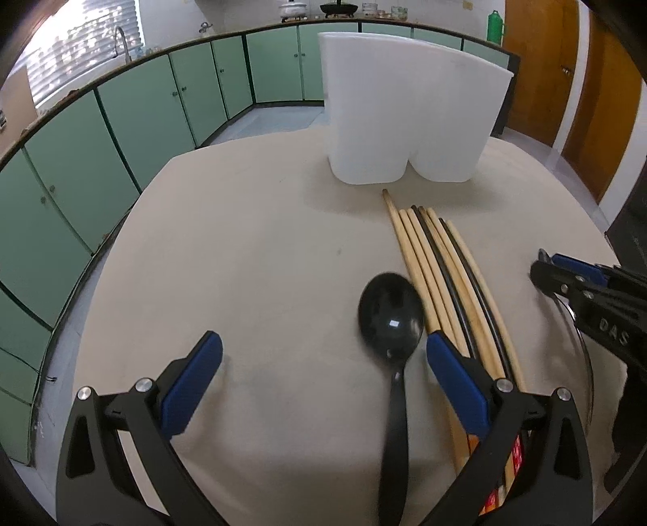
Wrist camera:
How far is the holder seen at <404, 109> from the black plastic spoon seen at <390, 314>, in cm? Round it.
13 centimeters
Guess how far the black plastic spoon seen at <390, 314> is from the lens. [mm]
115 millimeters
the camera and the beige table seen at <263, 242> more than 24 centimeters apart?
No
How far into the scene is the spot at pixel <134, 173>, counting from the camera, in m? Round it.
0.93 meters
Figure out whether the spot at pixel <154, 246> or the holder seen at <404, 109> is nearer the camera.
The holder seen at <404, 109>
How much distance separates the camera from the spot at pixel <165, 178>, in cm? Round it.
23 centimeters
